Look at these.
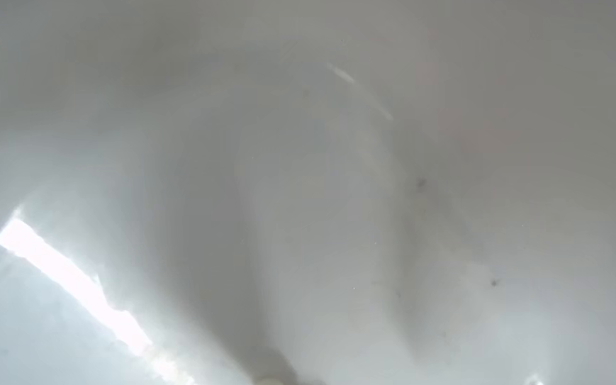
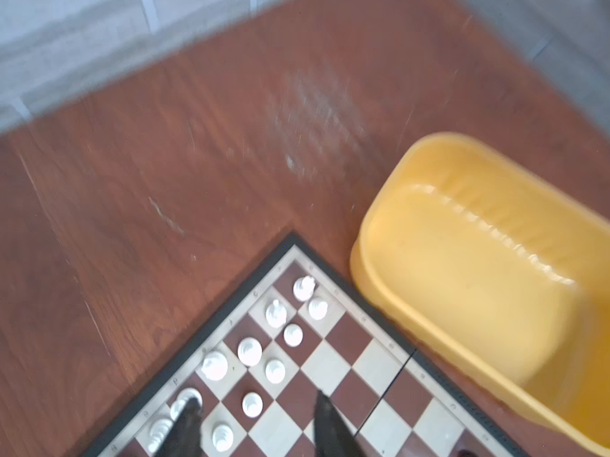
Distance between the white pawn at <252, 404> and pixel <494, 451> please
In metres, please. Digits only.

0.201

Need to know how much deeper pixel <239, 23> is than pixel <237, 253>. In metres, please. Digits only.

0.116

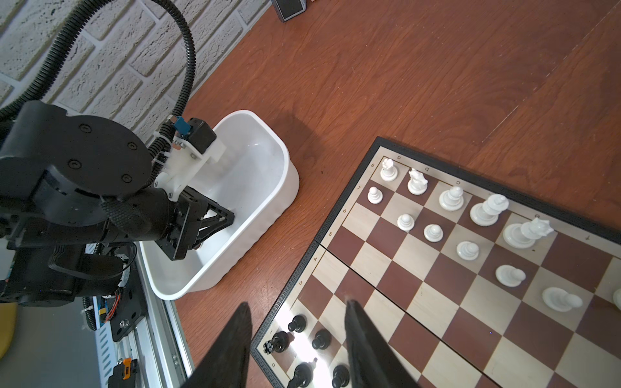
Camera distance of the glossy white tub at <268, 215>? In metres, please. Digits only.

0.281

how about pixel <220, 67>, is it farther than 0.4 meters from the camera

yes

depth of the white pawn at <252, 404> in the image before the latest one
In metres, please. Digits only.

0.237

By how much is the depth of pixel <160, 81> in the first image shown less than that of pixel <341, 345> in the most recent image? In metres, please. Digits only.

0.136

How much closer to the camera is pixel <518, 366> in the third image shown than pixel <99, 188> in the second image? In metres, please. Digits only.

0.126

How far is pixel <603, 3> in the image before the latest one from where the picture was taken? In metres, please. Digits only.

0.420

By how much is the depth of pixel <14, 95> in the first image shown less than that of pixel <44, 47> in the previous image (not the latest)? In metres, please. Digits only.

0.197

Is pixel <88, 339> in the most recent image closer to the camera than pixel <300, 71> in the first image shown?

no

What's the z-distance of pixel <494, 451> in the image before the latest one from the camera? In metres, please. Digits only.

0.266

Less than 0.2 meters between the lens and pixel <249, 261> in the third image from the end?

yes

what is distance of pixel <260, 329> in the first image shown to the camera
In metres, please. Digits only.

0.102

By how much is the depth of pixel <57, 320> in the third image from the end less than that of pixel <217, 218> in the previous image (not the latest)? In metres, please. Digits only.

0.213

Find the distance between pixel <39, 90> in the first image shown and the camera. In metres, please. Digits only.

0.080

